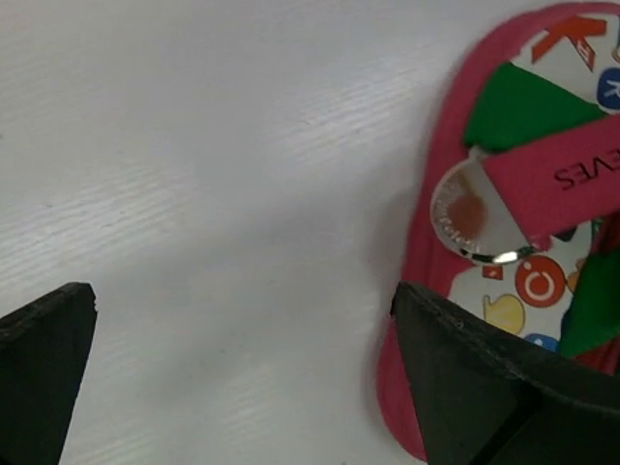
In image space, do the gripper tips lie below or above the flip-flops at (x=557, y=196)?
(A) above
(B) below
B
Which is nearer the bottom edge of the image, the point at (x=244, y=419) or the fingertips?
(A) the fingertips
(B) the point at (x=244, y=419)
B
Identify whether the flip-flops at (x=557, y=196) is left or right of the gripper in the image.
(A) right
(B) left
A
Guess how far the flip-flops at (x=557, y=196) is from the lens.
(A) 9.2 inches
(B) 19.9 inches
A
